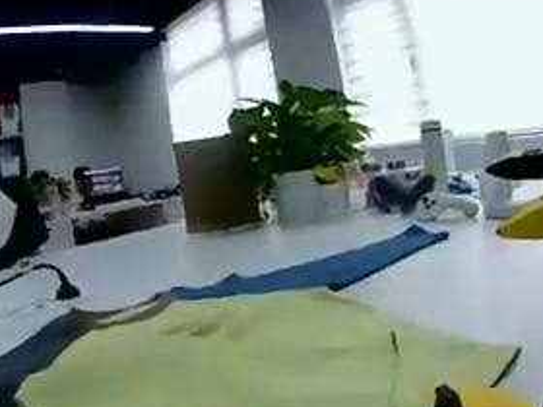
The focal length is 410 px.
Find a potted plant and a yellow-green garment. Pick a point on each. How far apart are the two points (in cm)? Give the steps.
Potted plant: at (303, 138), depth ~ 97.8 cm
Yellow-green garment: at (286, 386), depth ~ 26.4 cm
Gap across the image ~ 34.5 cm
Depth gap = 97.8 - 26.4 = 71.4 cm
Distance = sqrt(gap across the image**2 + depth gap**2) = sqrt(34.5**2 + 71.4**2) = 79.3 cm
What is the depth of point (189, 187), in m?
1.114
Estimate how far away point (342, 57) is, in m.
2.644
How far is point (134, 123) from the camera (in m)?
5.261
